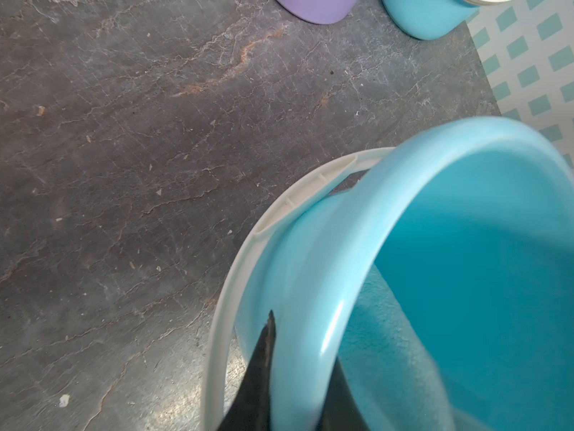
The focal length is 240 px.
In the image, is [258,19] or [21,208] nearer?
[21,208]

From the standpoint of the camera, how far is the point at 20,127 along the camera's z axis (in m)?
0.205

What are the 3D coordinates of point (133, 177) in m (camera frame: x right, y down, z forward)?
(-0.145, -0.034, 0.230)

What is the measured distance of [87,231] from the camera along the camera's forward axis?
0.212 m

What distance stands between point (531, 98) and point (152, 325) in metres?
0.768

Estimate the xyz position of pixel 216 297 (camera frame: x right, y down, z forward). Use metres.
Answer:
(-0.069, 0.076, 0.242)

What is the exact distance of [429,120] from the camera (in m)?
0.404

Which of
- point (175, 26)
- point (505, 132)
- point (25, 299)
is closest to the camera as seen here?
point (505, 132)

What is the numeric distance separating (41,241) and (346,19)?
45.2 centimetres

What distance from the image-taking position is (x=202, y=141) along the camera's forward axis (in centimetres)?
25.7

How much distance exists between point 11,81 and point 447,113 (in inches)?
22.60

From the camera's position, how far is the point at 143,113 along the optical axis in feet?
0.789

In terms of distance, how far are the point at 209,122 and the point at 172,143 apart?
4.5 centimetres

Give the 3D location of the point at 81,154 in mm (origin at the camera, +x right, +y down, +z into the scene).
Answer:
(-183, -51, 218)

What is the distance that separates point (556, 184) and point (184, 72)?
305 millimetres

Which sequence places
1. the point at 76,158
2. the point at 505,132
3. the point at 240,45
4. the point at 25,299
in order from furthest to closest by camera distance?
the point at 240,45, the point at 76,158, the point at 25,299, the point at 505,132

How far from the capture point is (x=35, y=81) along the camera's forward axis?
8.39 inches

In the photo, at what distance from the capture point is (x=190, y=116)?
0.842 feet

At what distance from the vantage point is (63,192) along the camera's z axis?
0.688ft

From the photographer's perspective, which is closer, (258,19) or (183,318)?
(183,318)

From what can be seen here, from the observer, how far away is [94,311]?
207 mm

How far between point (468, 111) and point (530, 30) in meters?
0.214

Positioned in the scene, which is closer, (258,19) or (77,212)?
(77,212)
